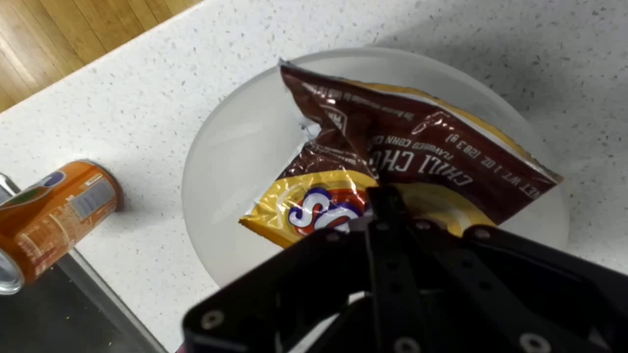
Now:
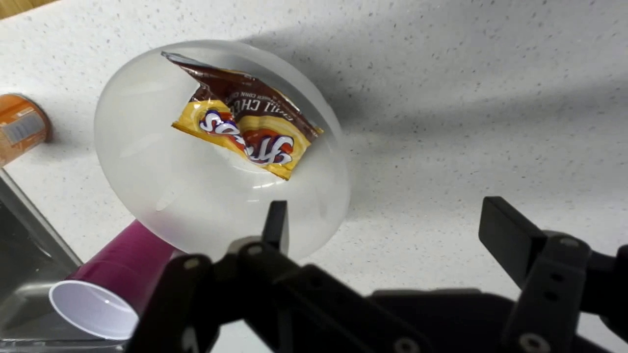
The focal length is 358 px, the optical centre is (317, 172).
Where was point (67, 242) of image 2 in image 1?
[143, 321]
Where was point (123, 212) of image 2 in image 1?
[205, 283]
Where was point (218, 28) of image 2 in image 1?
[320, 44]
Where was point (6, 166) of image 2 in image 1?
[76, 245]
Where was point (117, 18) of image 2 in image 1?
[193, 53]
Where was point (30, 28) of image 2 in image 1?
[95, 81]
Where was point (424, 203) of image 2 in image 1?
[612, 243]
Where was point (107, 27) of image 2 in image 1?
[182, 66]
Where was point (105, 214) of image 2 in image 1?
[184, 287]
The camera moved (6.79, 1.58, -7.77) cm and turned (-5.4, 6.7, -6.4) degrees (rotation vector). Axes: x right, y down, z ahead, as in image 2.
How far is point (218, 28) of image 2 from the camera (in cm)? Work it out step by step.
Match in image 1: (320, 44)
Lens distortion: small
Without the rotation = (320, 44) rotated by (5.4, -6.7, 6.4) degrees = (294, 3)
Shift in x = 294 − 218 = 76 px
Pixels from centre = 294 − 317 = -23 px
Depth = (focal length × move right − pixels from centre × move ahead) ÷ shift = (358 × 6.79 − (-23) × (-7.77)) ÷ 76 = (2430.82 − 178.71) ÷ 76 = 2252.11 ÷ 76 = 29.6 cm
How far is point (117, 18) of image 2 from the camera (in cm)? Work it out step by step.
Match in image 1: (193, 53)
Lens distortion: small
Without the rotation = (193, 53) rotated by (5.4, -6.7, 6.4) degrees = (155, -10)
Shift in x = 155 − 117 = 38 px
Pixels from centre = 155 − 317 = -162 px
Depth = (focal length × move right − pixels from centre × move ahead) ÷ shift = (358 × 6.79 − (-162) × (-7.77)) ÷ 38 = (2430.82 − 1258.74) ÷ 38 = 1172.08 ÷ 38 = 30.8 cm
